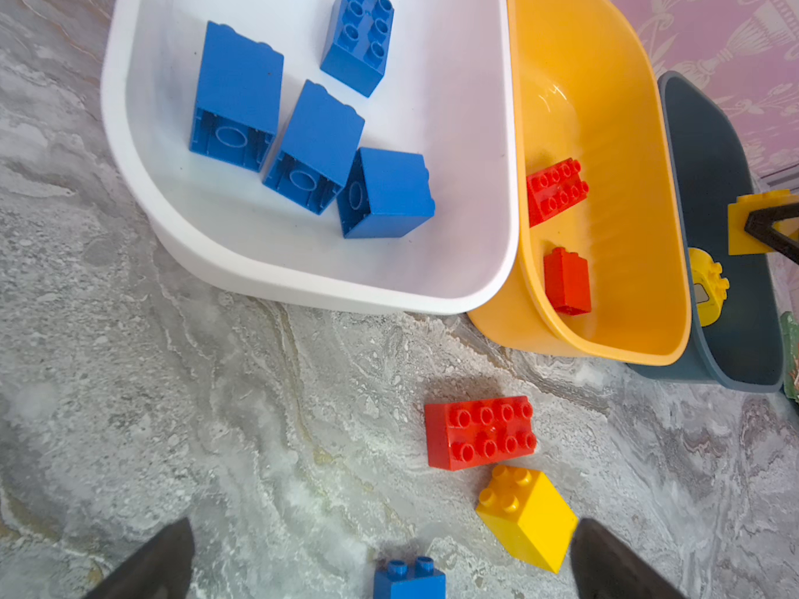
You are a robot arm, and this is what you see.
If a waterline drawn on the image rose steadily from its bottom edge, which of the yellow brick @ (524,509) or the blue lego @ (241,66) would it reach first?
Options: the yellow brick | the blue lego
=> the yellow brick
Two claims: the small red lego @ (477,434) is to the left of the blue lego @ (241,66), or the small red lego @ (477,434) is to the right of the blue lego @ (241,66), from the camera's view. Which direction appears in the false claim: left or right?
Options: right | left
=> left
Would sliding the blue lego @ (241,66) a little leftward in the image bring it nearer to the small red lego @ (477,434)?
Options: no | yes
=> no
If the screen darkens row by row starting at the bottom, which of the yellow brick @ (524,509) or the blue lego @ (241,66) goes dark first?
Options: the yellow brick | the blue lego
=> the yellow brick
